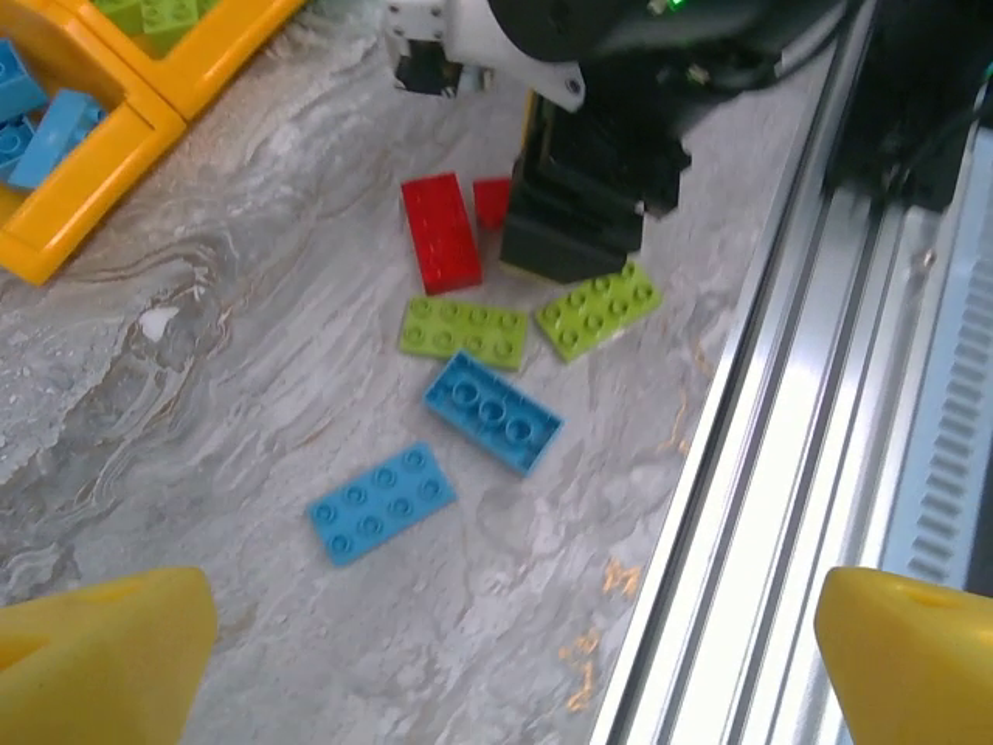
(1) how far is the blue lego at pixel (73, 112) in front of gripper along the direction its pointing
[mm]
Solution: 291mm
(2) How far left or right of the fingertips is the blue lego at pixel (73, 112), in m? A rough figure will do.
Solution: 0.24m left
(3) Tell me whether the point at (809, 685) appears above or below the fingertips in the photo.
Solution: Below
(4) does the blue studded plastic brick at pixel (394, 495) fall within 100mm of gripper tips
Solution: No
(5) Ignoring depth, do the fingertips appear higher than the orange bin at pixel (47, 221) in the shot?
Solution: No
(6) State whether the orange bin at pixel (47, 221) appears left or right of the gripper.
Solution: Left
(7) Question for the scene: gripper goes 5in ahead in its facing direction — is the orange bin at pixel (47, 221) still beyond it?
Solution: Yes
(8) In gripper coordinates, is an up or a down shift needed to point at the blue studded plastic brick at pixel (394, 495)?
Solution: Down
